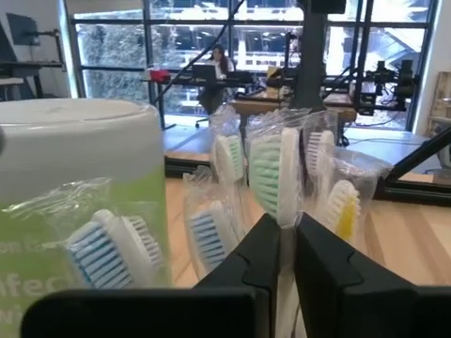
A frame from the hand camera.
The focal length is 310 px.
(1) Which way must the camera pan, right or left, for the lime-green canister at <80, 140> to arrive at the middle of the frame?
Solution: Left
(2) Drag the lime-green canister at <80, 140> horizontally toward the nearest side edge of the frame. Which of its sides is at the front, left or right?
Solution: Left
(3) Which side should I shove the toothbrush at <117, 263> from, right or left, so it slides out of the frame across the more distant side edge?
Solution: Left
